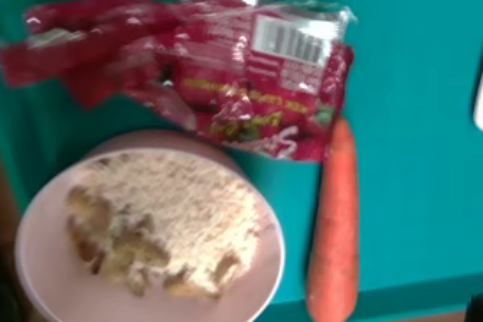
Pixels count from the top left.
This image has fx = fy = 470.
After a quarter turn clockwise of the image, which of the orange carrot or the red snack wrapper lies closer to the left edge? Answer: The orange carrot
Putting the red snack wrapper into the spot the orange carrot currently occupies means moving it which way in the image, right or left? Answer: Right
Which direction, right or left as seen in the image, should the orange carrot be nudged to get it farther from the red snack wrapper? Answer: Right
